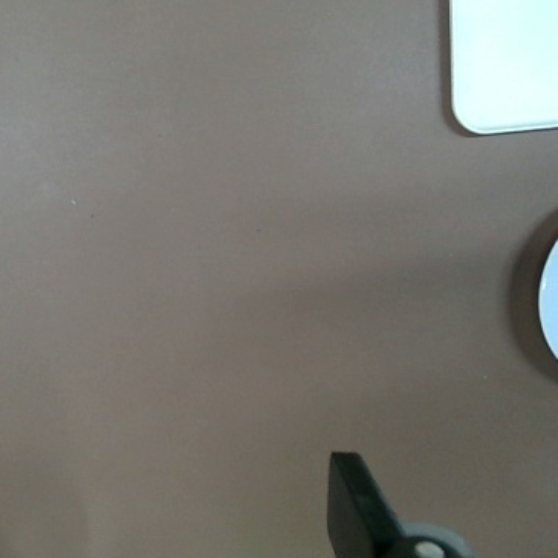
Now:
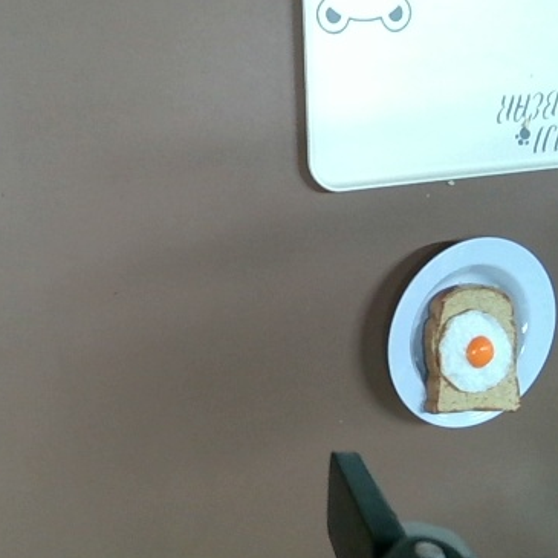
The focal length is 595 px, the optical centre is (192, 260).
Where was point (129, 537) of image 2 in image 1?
[264, 472]
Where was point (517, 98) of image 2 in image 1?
out of view
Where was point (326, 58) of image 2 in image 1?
[472, 1]
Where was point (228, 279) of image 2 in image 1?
[368, 221]
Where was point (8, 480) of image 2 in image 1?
[155, 402]
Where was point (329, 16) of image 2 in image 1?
out of view
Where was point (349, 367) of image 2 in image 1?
[495, 320]
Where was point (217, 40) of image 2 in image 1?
out of view
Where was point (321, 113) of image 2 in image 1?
[467, 56]
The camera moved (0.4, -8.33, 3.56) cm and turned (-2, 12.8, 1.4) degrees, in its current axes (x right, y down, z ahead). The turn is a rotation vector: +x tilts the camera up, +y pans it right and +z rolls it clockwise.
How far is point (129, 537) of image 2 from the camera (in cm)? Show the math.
Same point in image 1: (264, 472)
Lens distortion: small
With the camera's turn undone = (264, 472) rotated by (2, -12.8, -1.4) degrees = (135, 448)
Disparity in y = 448 - 537 = -89 px
Pixels from centre = 448 - 260 = 188 px
Depth = (focal length · move down - pixels from centre · move ahead) / disparity = (595 · (-8.33) - 188 · 3.56) / (-89) = (-4956.35 - 669.28) / (-89) = -5625.63 / (-89) = 63.2 cm
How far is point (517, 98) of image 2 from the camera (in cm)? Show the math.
Same point in image 1: out of view, so can't triangulate
Estimated depth ≈ 64.9 cm
